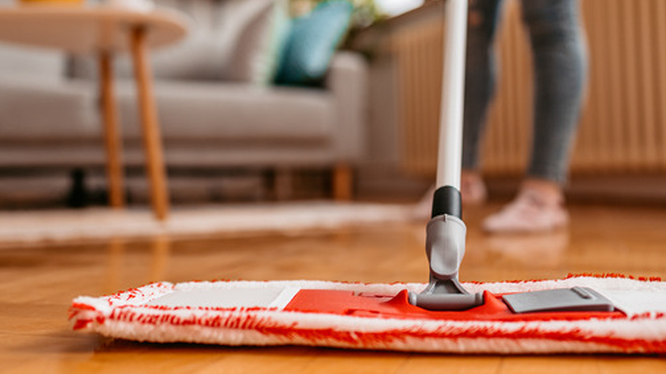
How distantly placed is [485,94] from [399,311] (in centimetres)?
114

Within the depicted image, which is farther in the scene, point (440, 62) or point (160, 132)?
point (440, 62)

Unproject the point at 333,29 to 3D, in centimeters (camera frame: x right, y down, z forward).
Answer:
(0, -57, 272)

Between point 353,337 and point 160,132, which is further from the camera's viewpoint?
point 160,132

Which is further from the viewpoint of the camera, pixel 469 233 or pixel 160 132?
pixel 160 132

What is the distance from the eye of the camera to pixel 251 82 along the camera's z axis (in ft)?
8.72

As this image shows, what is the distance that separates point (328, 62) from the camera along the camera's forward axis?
9.05 ft

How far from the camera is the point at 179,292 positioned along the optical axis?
0.55 m

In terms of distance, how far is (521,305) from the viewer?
18.3 inches

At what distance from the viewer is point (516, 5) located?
2.68 meters

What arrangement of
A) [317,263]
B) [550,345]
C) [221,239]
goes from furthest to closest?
[221,239] → [317,263] → [550,345]

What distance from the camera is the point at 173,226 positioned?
61.5 inches

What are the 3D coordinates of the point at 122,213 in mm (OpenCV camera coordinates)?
(-551, 69, 1960)

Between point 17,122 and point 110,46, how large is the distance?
1.15 ft

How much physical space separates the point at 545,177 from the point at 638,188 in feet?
4.39

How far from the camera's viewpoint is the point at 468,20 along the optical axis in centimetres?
152

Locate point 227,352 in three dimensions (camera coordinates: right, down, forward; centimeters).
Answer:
(-7, 10, 46)

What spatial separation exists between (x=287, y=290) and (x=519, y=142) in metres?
2.30

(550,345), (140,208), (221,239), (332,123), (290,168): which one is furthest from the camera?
(290,168)

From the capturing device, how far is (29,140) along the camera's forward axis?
2173 millimetres

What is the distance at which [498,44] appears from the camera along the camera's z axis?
2778 mm

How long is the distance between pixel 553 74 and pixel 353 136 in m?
1.43

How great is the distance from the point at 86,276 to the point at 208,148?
1.62 metres
